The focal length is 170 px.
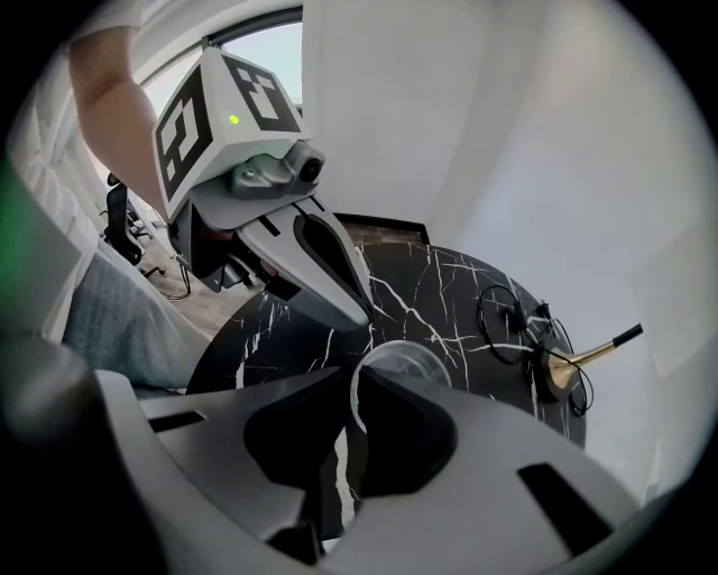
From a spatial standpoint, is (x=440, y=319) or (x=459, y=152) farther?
(x=459, y=152)

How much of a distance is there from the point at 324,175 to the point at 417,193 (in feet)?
2.455

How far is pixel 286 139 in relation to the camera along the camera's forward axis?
0.081 m

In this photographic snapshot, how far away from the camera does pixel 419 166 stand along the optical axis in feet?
3.455

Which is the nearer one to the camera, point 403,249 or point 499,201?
point 403,249

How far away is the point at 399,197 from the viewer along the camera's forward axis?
1.274 metres

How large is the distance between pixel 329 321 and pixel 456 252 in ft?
1.234

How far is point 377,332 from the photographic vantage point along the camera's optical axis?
25.3 cm

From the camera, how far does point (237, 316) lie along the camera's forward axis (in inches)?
9.77

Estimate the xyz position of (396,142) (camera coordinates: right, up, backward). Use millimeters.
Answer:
(244, 963, -927)

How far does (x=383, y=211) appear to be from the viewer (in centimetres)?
141.0

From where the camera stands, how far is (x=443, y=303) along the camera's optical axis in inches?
11.38

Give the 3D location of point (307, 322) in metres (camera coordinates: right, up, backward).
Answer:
(-0.081, -0.058, -0.254)

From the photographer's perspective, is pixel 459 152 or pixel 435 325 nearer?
pixel 435 325

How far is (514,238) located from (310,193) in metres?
0.750

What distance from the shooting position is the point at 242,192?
0.073 meters

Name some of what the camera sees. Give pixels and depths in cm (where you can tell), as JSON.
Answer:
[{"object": "clear round cup", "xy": [405, 363]}, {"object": "black marble worktop", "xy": [439, 293], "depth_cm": 30.1}]

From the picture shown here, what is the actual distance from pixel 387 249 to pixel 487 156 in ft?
2.819
